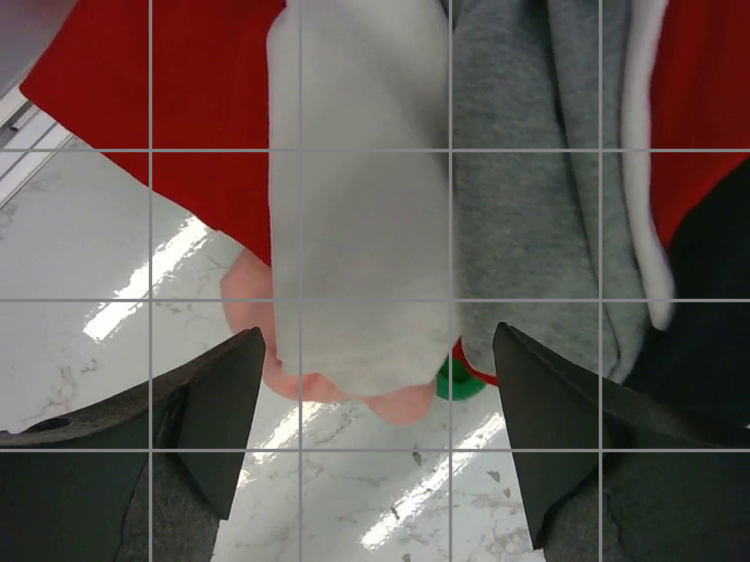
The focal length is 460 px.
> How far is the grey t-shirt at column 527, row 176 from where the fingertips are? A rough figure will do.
About 0.08 m.
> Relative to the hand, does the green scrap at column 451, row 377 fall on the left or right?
Right.
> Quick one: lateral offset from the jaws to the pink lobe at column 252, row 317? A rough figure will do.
Left by 0.06 m.
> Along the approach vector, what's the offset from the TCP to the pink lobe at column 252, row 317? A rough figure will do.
About 0.04 m.
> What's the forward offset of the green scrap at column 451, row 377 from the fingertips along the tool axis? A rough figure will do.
About 0.04 m.
